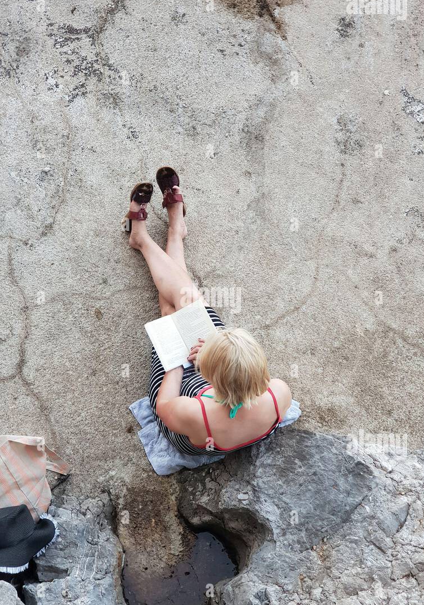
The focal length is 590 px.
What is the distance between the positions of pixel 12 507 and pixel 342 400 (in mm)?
1801

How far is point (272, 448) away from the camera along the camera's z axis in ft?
9.69

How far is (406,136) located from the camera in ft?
12.7

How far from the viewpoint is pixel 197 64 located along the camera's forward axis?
3.86 m

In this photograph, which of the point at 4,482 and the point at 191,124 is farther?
the point at 191,124

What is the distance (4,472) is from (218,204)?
1944mm

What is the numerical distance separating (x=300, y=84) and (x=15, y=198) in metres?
1.95

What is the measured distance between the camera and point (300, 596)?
8.39 feet

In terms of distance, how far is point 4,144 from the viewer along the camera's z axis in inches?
142

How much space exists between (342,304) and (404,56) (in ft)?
5.83

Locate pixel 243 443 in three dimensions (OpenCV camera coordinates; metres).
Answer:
(0.15, 0.65, 2.75)

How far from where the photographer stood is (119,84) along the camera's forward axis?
3783 mm

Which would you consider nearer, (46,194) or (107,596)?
(107,596)

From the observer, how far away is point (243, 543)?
9.65 ft

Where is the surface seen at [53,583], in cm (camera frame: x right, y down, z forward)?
(-71, 126, 262)

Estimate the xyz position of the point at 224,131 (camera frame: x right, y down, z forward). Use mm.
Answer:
(81, -1069, 3769)

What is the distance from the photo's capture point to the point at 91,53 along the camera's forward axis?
3810 millimetres

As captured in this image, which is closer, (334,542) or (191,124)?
(334,542)

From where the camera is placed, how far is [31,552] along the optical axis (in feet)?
8.57

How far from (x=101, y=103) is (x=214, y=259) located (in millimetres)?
1210

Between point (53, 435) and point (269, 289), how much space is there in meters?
1.48
